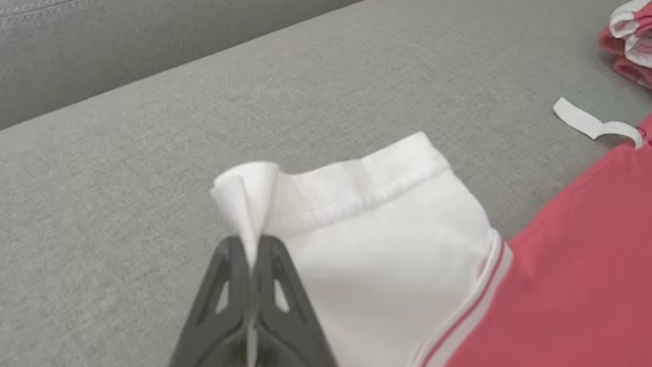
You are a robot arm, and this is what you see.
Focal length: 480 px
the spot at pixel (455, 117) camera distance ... 0.333 m.
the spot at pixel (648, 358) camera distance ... 0.253 m.
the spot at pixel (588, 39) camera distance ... 0.460 m.
